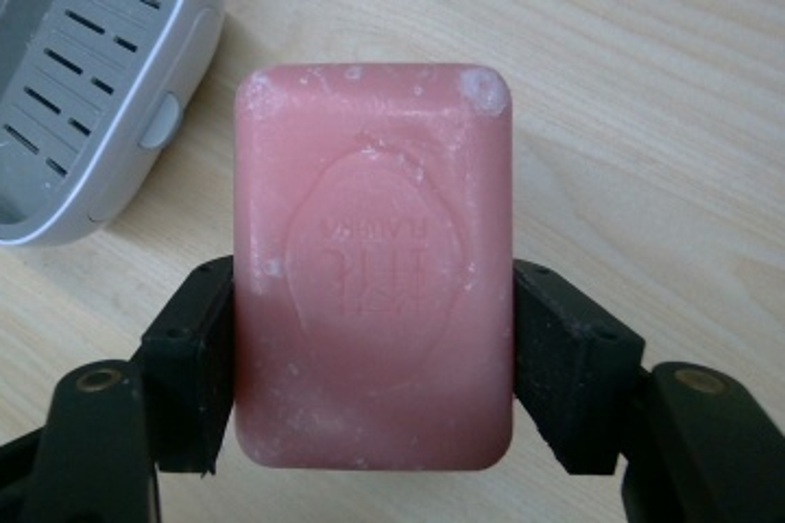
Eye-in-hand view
What's the pink rectangular soap bar's width (centimeters)? 4.9 centimetres
Report the depth value at the grey plastic soap dish. (Unit: centimeters) 17.1 centimetres
Let me check the distance from the pink rectangular soap bar at (376, 142) to the grey plastic soap dish at (79, 77). (Unit: centimeters) 14.1 centimetres
What is the length of the pink rectangular soap bar at its widest or tallest, whichever is longer (centimeters)? 7.1 centimetres
